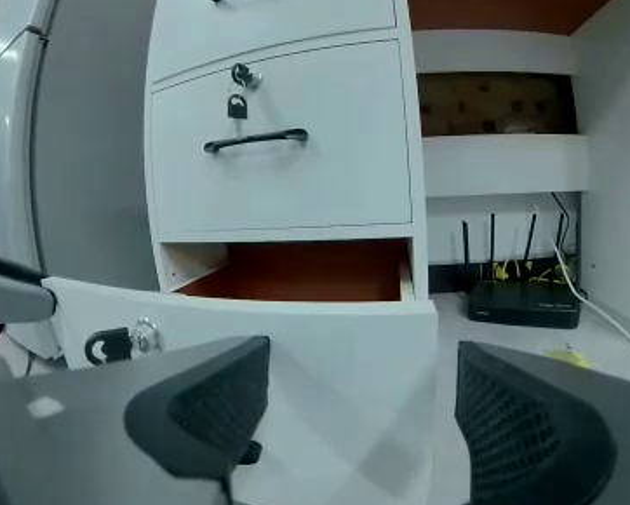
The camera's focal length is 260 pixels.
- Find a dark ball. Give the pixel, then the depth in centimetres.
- I can't answer that: there isn't a dark ball in the photo.
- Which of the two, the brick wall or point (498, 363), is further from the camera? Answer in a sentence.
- I can't spot any brick wall.
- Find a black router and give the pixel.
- (524, 300)
